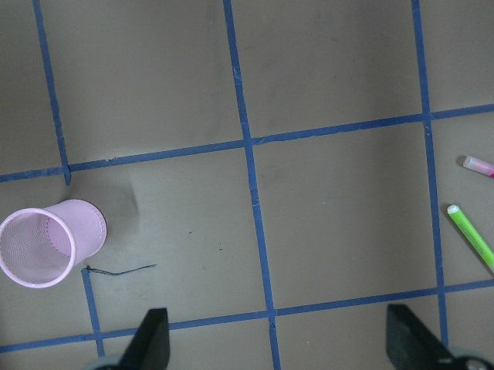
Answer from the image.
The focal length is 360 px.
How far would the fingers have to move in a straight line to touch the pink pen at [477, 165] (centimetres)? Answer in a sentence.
The pink pen at [477, 165] lies roughly 43.4 cm from the fingertips.
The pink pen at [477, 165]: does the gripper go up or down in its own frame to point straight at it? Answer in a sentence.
In the gripper's own frame, pointing straight at the pink pen at [477, 165] requires the gripper to move up.
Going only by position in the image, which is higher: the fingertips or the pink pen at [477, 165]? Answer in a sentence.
The pink pen at [477, 165] is higher in the image.
